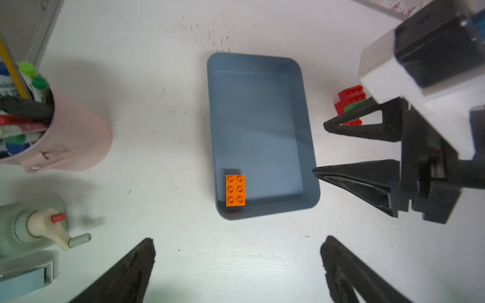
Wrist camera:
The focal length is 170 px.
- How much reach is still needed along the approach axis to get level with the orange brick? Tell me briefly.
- Around 16.2 cm to go.
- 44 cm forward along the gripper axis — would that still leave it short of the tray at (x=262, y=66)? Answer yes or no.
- No.
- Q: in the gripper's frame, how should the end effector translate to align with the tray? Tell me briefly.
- You'd go 4.5 cm to the right and 7.3 cm up.
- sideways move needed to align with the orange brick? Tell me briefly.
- From here, 0.7 cm to the left.
